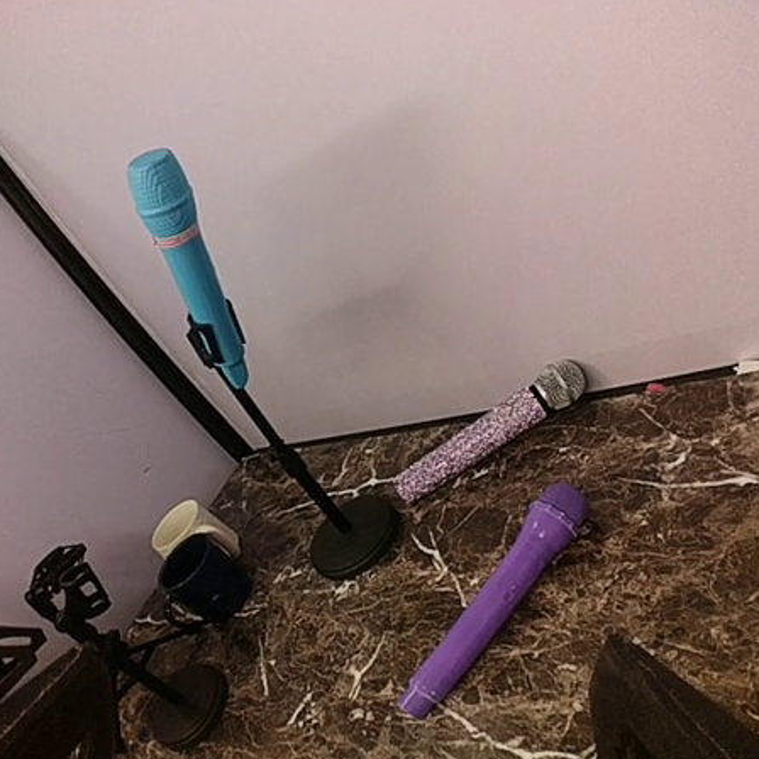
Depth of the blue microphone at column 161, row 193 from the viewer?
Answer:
15.3 inches
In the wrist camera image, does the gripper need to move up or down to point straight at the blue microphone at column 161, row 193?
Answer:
up
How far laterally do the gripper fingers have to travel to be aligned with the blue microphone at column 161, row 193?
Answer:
left by 5.5 inches
